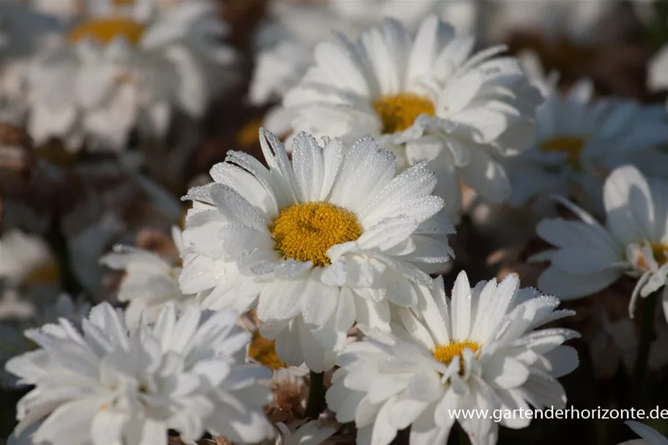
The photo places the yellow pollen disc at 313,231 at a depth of 34.2 cm.
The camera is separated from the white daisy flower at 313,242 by 33.9 cm.
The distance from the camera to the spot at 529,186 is 44.7 cm.
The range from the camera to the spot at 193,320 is 31.4 cm.
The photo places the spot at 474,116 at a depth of 38.8 cm.
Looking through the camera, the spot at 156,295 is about 38.4 cm away.
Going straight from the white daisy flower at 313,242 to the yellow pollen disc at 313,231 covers 0.5 cm.
